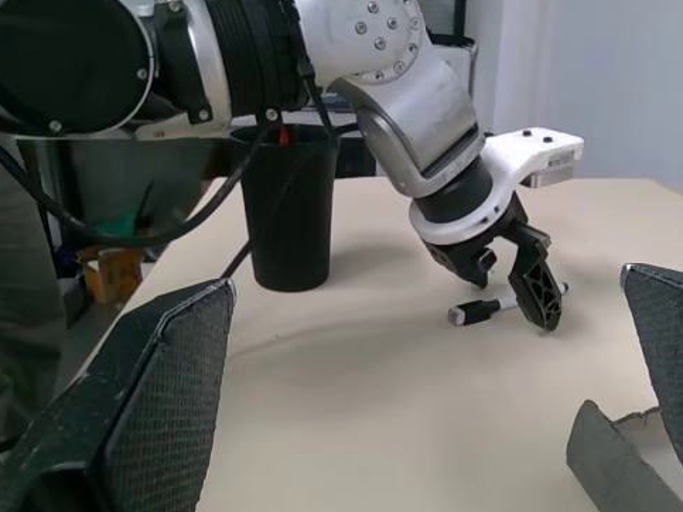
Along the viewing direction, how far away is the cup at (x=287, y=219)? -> 0.40 m
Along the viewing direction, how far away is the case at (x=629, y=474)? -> 0.21 m
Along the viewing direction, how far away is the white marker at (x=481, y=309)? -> 0.37 m
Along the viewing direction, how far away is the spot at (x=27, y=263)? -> 0.95 m
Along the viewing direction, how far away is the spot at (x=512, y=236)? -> 0.35 m
